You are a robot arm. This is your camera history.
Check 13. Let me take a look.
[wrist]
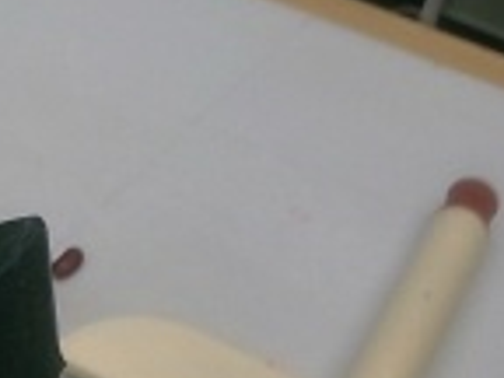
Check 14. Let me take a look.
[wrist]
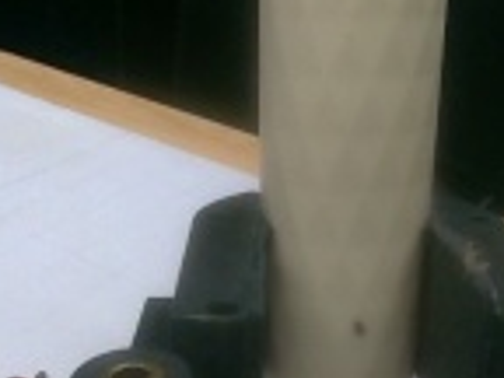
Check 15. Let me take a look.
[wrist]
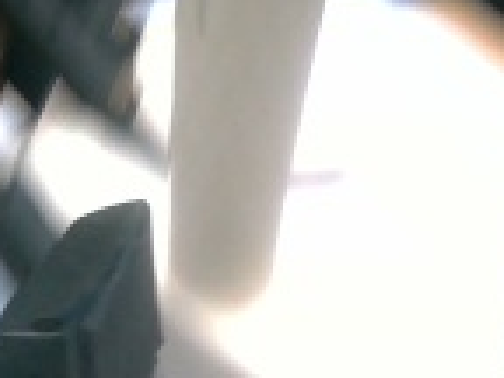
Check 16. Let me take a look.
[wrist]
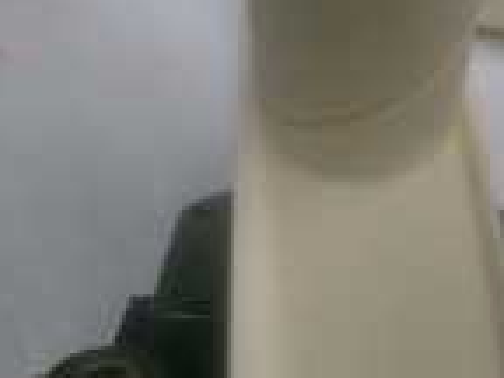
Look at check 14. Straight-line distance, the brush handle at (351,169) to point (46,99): 0.586 metres.
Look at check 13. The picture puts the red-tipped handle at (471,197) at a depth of 0.317 metres.
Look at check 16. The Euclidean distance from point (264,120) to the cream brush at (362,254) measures 0.023 metres.
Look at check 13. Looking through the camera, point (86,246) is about 0.268 metres away.
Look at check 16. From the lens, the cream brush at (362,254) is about 0.086 metres away.
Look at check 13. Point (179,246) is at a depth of 0.278 metres.
